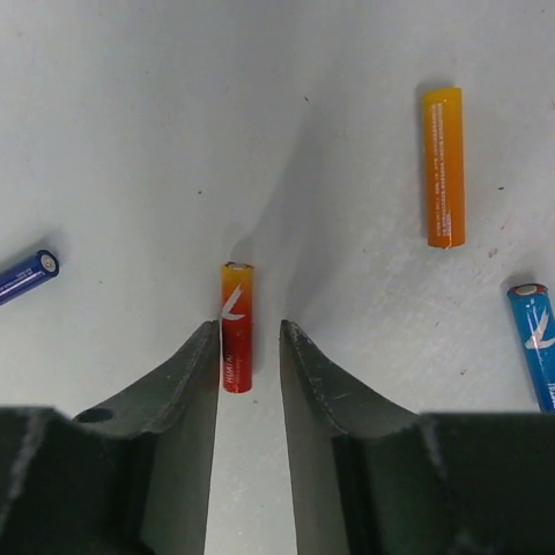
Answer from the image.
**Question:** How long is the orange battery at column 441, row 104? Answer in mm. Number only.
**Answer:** 42

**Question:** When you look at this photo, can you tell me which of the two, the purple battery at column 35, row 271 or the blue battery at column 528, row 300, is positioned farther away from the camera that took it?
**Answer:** purple battery

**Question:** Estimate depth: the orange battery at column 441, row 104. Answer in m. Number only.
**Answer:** 0.12

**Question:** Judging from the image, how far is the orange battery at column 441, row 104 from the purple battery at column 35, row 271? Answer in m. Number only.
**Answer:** 0.13

